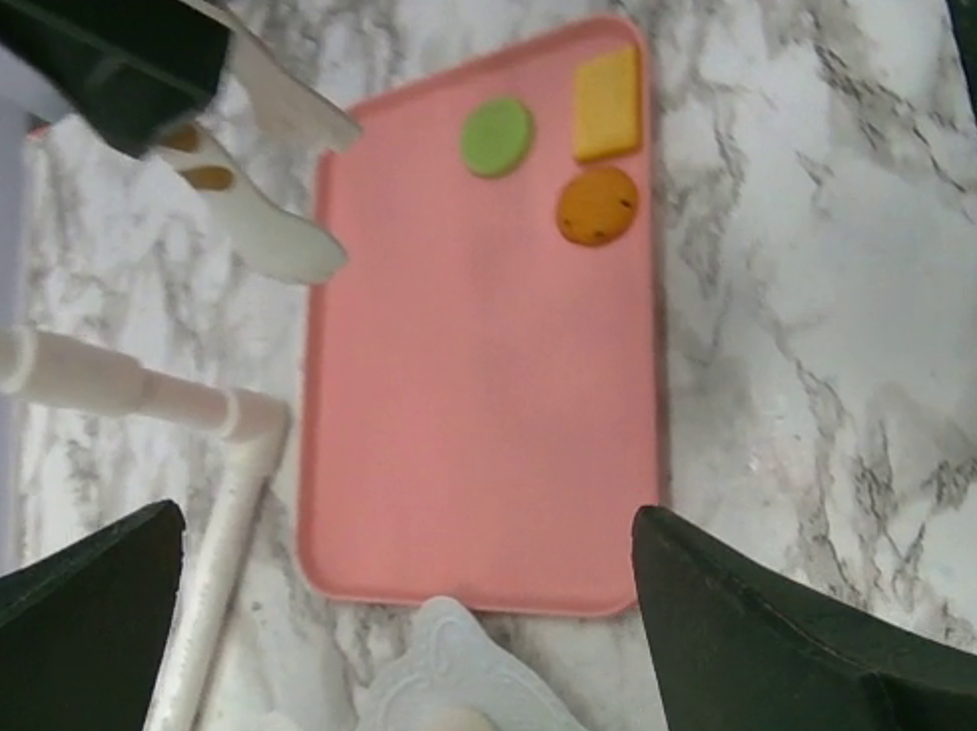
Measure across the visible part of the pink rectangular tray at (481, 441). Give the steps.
Real span ≈ 31.0 cm
Edge pixels: (474, 608), (498, 53)
Apparent span = sqrt((498 - 474)^2 + (608 - 53)^2) = 556 px
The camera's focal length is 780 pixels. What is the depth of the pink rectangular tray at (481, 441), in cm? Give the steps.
Depth = focal length * real span / apparent span = 780 * 31.0 / 556 = 43.5 cm
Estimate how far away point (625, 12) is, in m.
0.41
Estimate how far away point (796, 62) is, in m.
0.36
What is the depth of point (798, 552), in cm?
32.7
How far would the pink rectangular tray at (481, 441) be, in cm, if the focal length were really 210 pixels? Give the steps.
Depth = focal length * real span / apparent span = 210 * 31.0 / 556 = 11.7 cm
